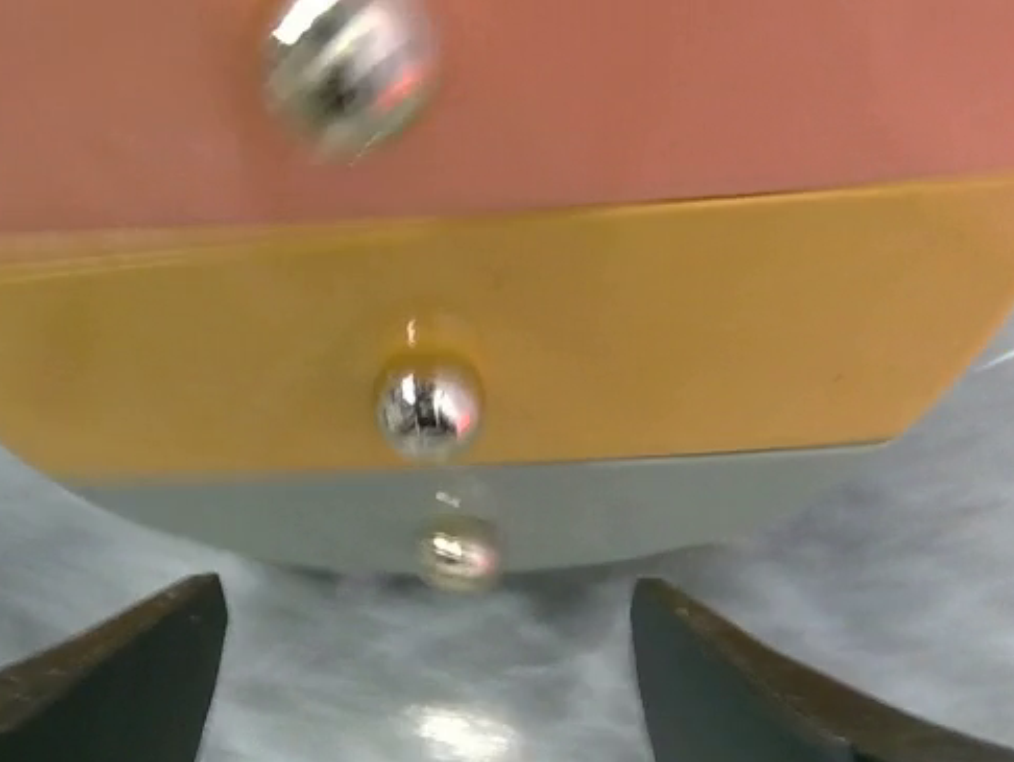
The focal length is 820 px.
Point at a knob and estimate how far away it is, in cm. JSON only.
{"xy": [349, 80], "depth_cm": 9.9}
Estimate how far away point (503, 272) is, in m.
0.14
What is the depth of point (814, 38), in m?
0.10
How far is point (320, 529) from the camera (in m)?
0.23
